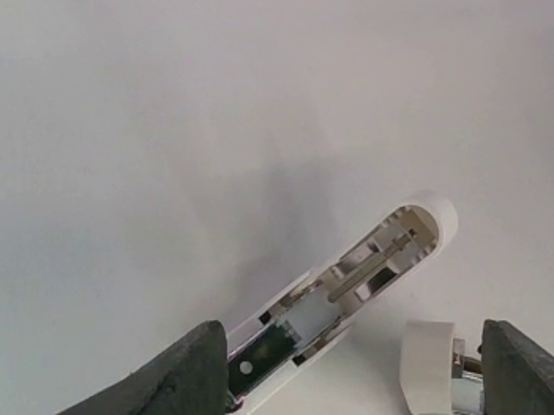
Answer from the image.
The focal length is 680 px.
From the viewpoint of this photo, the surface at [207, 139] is 0.28 m away.
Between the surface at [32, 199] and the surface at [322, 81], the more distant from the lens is the surface at [322, 81].
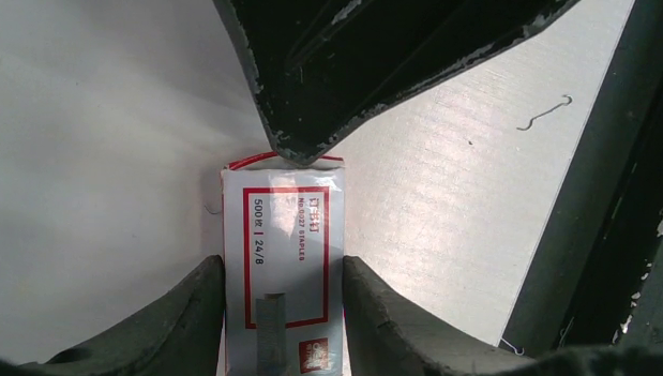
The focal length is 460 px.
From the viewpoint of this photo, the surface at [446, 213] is 0.16 m away.
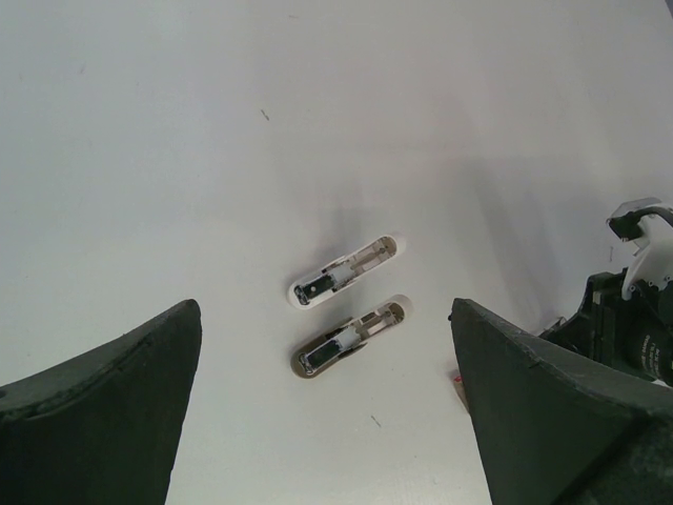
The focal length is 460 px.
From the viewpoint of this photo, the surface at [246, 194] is 0.41 m away.
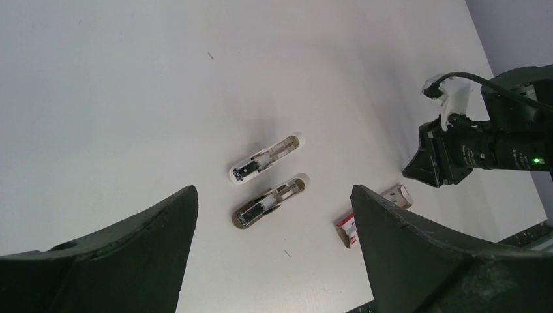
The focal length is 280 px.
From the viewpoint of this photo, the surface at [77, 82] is 0.34 m away.
